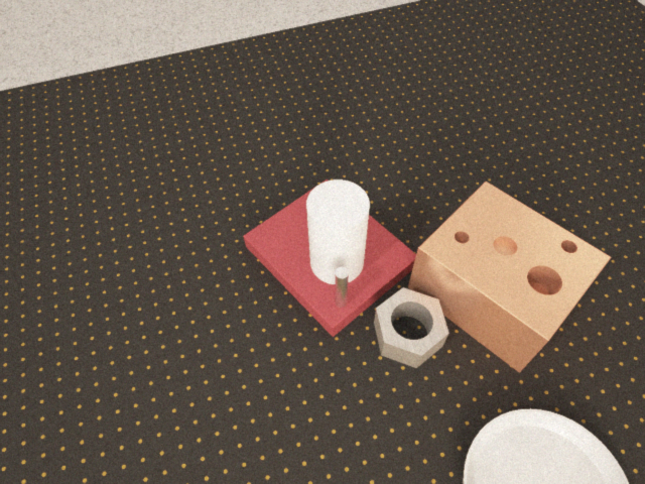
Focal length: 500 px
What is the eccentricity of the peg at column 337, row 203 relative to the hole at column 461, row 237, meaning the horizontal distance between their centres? approximately 7.3 cm
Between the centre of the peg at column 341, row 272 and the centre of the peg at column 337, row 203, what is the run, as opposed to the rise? approximately 3.0 cm
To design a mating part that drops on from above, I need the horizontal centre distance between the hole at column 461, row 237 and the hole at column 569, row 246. approximately 6.1 cm
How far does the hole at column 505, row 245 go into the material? approximately 0.5 cm
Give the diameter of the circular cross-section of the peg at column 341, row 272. approximately 0.8 cm
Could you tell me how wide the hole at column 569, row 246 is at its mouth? approximately 0.9 cm
